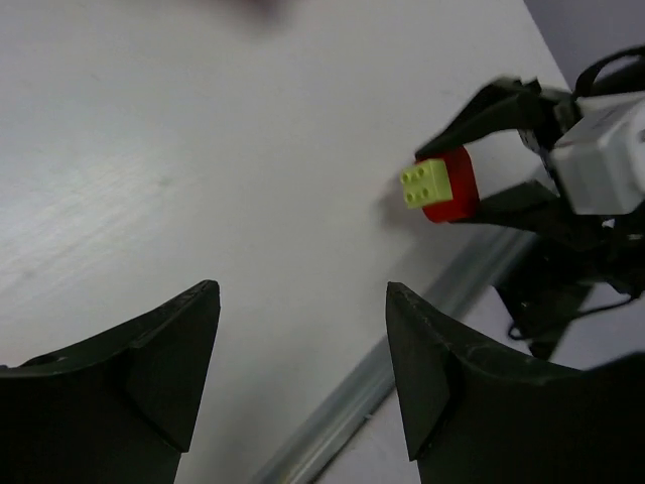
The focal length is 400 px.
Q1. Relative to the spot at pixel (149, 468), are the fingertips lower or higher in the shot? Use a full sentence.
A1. In the shot, the fingertips appear higher than the spot at pixel (149, 468).

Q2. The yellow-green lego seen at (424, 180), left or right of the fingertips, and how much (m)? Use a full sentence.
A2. The left/right displacement of the yellow-green lego seen at (424, 180) relative to the tool tip is 0.089 m right.

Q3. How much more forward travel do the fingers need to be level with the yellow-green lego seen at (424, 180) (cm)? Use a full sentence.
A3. The remaining forward travel before the fingers are even with the yellow-green lego seen at (424, 180) is 15.1 cm.

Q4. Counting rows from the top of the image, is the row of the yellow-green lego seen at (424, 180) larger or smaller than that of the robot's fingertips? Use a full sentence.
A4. The row number is smaller for the yellow-green lego seen at (424, 180).

